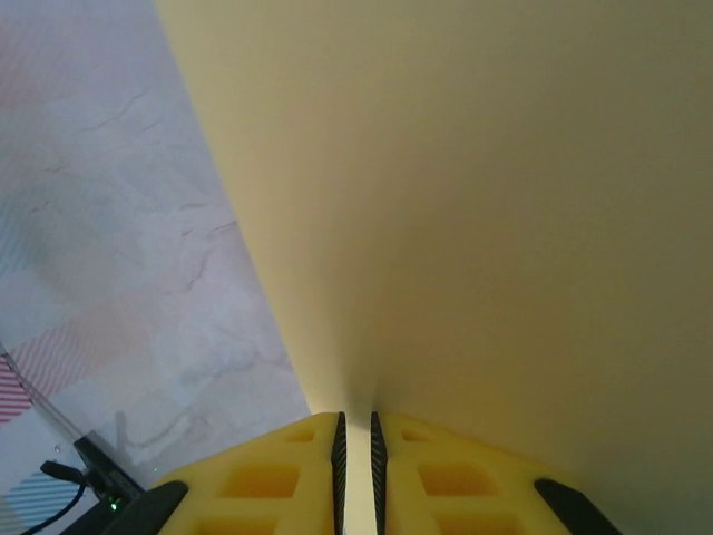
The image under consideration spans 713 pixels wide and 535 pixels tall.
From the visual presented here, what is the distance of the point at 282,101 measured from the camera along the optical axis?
0.236 feet

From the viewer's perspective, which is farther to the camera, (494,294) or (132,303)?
(132,303)

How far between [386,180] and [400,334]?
0.03m

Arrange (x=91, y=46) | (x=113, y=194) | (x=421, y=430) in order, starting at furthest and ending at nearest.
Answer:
(x=113, y=194)
(x=91, y=46)
(x=421, y=430)

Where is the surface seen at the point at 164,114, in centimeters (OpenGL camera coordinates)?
(-4.1, 3.4, -9.4)

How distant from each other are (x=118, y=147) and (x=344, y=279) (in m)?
0.07

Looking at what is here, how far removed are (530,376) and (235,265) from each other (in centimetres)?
6.9

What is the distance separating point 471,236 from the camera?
6.2 centimetres

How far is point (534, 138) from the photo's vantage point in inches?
2.00

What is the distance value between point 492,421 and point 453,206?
38 millimetres

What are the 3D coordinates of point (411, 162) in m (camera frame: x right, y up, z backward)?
(0.009, 0.015, -0.062)

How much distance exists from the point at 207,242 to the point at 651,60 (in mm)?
93

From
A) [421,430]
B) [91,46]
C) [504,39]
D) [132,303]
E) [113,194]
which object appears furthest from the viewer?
[132,303]

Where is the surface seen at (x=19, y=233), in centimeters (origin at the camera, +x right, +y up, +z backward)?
(-16.6, 1.8, -21.7)

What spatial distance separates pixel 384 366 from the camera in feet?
0.28

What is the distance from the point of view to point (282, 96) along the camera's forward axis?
72mm

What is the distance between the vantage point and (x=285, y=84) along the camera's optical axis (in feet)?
0.23

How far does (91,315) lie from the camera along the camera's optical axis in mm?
202

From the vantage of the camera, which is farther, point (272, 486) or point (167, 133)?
point (167, 133)

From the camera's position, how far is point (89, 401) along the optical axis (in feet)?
1.00

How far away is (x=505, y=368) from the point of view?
0.222 feet

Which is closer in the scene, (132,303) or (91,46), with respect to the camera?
(91,46)
